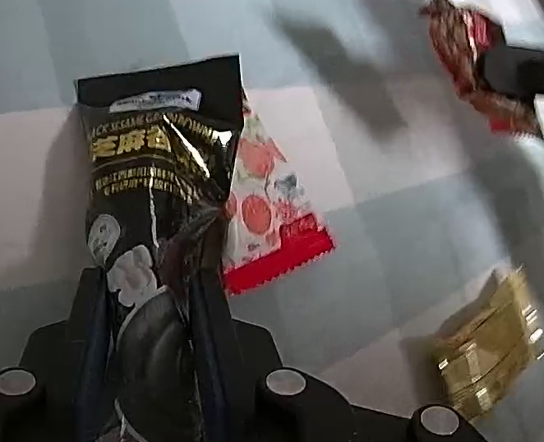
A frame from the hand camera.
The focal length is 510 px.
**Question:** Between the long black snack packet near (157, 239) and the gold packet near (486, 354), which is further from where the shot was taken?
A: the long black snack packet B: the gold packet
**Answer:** B: the gold packet

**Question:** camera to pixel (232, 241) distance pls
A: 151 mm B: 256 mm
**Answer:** A: 151 mm

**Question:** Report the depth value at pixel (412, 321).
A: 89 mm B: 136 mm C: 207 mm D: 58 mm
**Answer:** C: 207 mm

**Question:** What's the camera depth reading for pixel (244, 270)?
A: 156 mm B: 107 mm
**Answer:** A: 156 mm

